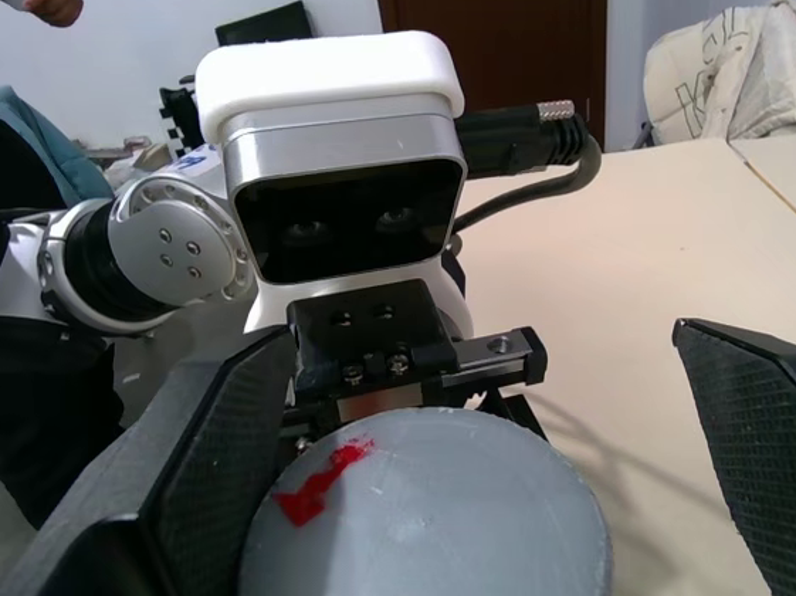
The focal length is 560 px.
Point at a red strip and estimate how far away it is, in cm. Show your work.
Location: (301, 507)
Opposite edges: (284, 513), (369, 452)
Apparent size = √((369 - 284)² + (513 - 452)²) = 105 px
Actual size ≈ 1.5 cm
Depth = focal length × actual size / apparent size = 560 × 1.5 / 105 = 8.0 cm
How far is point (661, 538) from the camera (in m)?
0.238
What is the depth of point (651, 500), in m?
0.253
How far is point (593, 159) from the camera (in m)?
0.129
